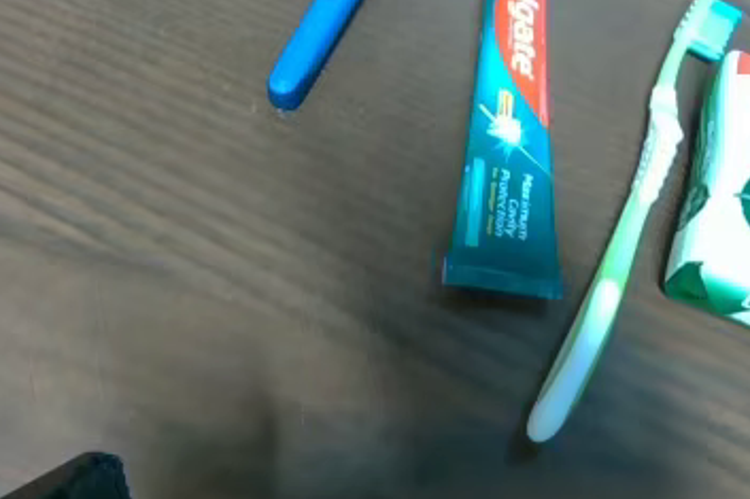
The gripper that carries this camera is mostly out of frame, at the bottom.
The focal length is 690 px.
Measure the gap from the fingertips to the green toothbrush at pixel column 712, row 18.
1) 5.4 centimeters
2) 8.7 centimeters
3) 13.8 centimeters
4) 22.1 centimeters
4
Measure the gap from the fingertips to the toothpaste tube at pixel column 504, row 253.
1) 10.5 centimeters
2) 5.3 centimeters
1
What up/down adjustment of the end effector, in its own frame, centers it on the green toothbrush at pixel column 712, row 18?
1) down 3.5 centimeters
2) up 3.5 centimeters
2
